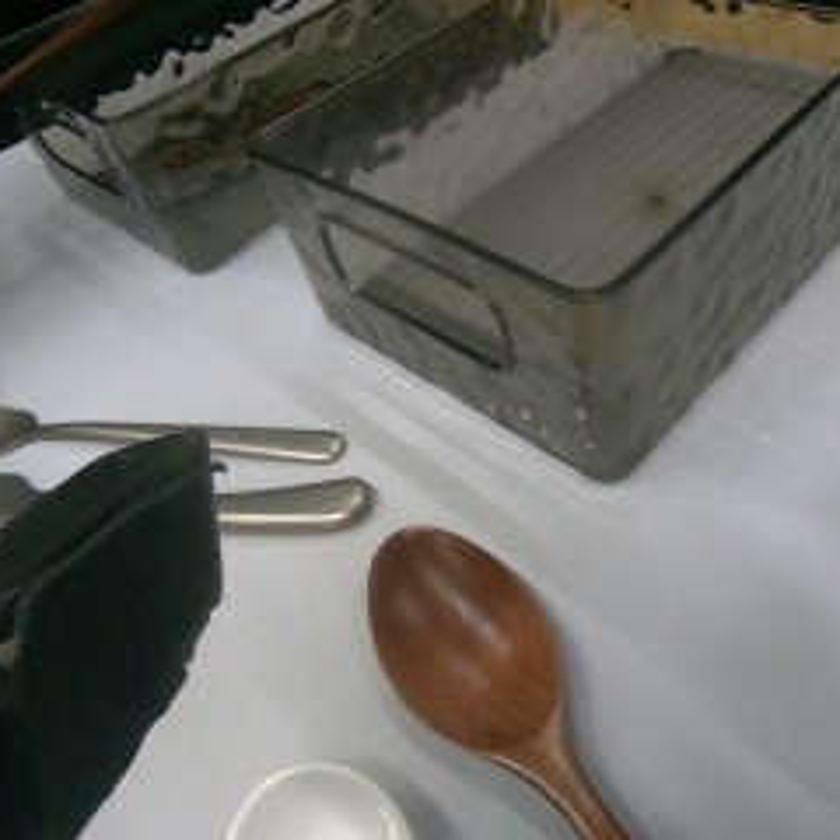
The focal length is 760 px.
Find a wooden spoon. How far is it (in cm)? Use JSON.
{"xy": [470, 649], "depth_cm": 18.6}
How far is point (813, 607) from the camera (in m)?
0.195
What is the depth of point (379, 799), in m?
0.167
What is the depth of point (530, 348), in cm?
20.6
